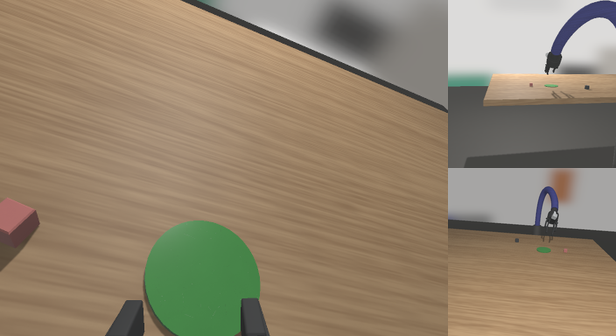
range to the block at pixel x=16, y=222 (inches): 6.3
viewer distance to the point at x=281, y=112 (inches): 17.4
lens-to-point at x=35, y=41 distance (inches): 13.1
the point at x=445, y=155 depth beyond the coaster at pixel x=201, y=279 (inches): 15.0
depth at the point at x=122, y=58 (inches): 14.9
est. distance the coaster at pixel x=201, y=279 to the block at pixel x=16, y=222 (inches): 5.1
